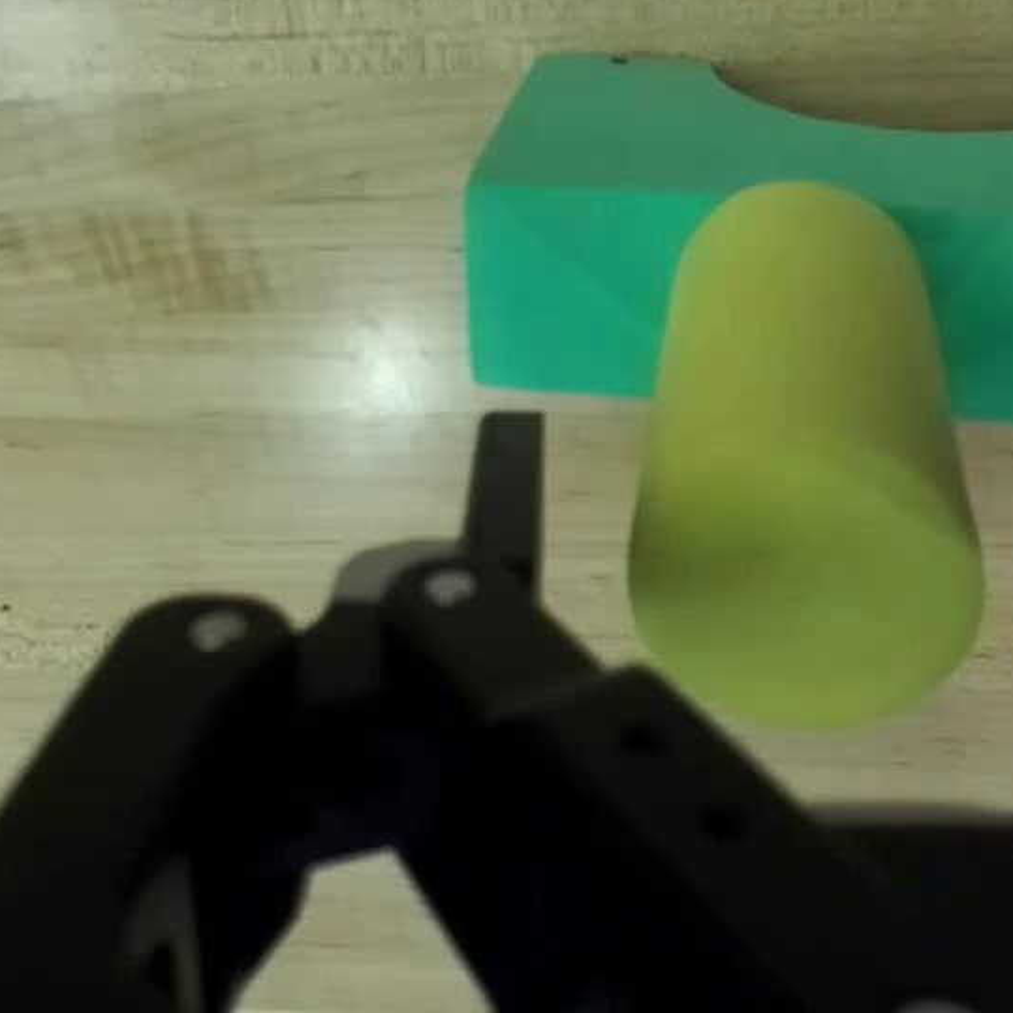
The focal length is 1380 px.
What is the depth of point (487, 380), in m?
0.225
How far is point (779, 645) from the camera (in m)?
0.149
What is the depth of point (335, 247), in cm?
30.3
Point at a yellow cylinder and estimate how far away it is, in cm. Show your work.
Position in the image: (803, 521)
Opposite edges: (645, 453), (957, 453)
Size in the image = 957 - 645 = 312 px
Real size: about 3.5 cm
Depth = focal length * real size / size in the image = 1380 * 3.5 / 312 = 15.5 cm
